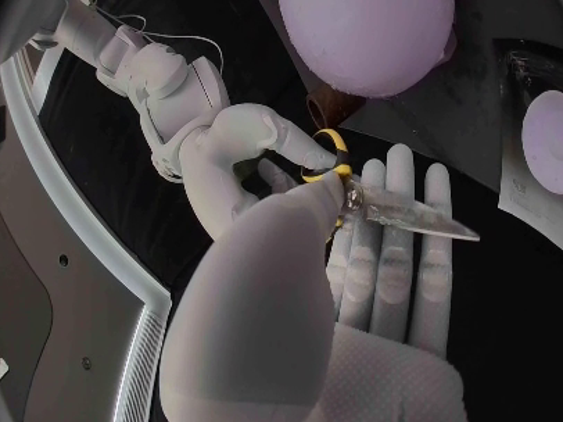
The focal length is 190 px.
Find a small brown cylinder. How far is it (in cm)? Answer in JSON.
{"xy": [327, 106], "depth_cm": 32.7}
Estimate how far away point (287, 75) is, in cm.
103.8
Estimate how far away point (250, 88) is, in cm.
100.7
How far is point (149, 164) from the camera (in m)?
0.982
